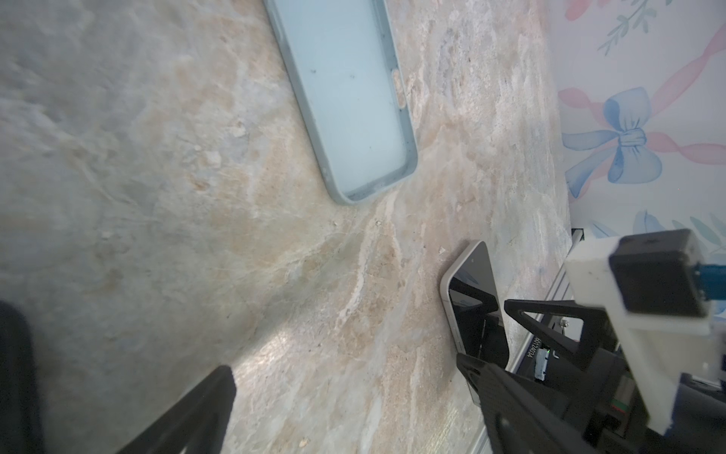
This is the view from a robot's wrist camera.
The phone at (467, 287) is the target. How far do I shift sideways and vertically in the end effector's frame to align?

It's 9.9 centimeters to the right and 5.1 centimeters down in the gripper's frame.

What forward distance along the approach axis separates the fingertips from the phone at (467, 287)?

About 11.4 centimeters.

